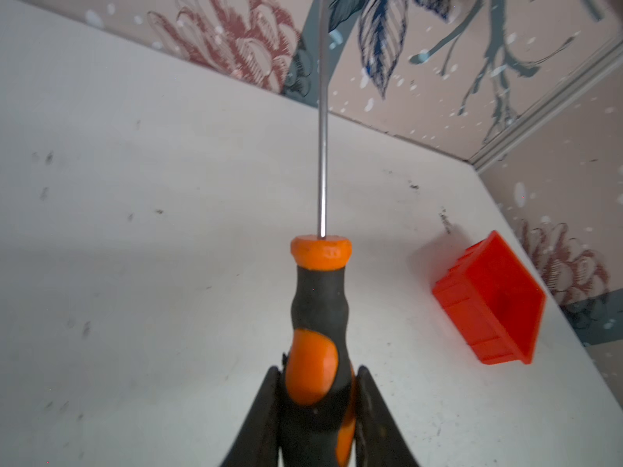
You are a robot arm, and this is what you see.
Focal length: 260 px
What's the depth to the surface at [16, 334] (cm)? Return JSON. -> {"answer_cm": 17.8}
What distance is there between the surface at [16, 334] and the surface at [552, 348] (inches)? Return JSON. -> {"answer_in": 28.6}
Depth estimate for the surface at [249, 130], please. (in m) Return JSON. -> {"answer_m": 0.384}
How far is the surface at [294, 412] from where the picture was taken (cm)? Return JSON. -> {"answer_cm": 7.3}
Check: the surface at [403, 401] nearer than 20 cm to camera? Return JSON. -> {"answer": false}
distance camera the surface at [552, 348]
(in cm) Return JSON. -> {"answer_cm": 48.3}
